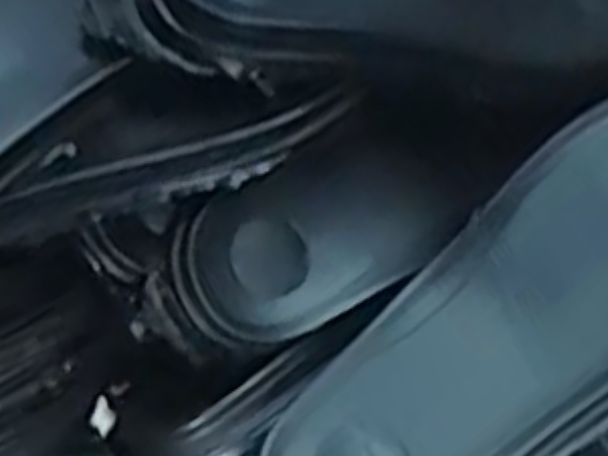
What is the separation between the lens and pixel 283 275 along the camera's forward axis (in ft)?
1.645

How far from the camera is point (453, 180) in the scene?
0.511 metres

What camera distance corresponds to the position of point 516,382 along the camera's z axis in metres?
0.449

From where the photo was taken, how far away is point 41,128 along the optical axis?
0.452 metres

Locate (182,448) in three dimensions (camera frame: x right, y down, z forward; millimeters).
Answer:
(-47, 86, 481)

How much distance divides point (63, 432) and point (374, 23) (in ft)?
0.657

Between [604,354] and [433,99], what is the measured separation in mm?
123

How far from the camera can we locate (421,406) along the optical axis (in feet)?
1.475

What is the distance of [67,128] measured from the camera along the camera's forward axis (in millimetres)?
465

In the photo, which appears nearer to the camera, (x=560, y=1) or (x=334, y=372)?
(x=334, y=372)

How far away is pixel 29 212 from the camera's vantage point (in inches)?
18.42

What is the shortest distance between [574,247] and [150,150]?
0.168 m

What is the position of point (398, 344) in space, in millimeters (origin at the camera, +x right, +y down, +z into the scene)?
(35, 43, 461)

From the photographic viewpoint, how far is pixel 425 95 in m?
0.500

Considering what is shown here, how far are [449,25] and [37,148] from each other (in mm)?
173

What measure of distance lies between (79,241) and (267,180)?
7.6 cm

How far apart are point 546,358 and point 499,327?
0.021 metres

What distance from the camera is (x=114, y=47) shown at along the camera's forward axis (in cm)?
46.2

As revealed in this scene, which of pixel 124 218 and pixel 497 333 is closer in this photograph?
pixel 497 333

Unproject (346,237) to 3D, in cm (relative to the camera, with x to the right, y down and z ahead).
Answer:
(1.7, 0.4, 50.2)

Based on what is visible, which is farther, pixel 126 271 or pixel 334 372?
pixel 126 271
